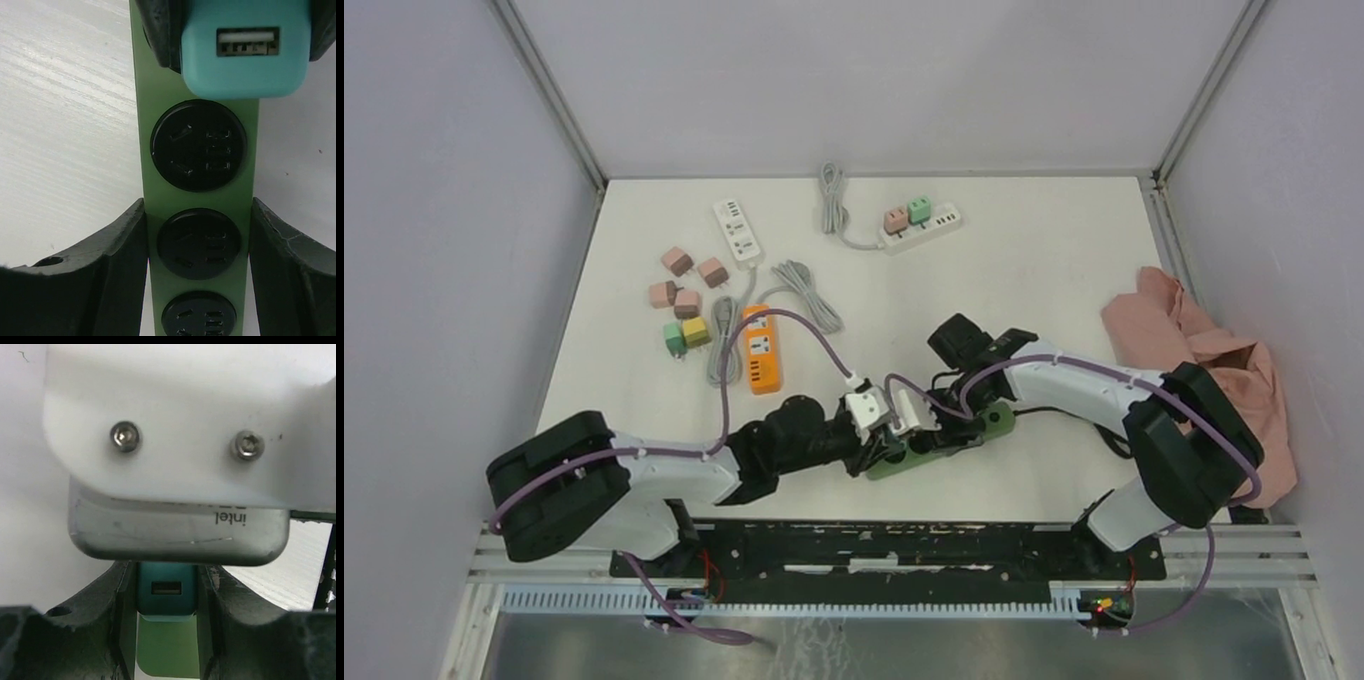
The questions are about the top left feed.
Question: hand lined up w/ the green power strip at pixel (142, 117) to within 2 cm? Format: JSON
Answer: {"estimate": false}

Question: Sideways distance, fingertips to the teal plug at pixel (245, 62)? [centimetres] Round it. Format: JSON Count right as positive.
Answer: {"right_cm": 1}

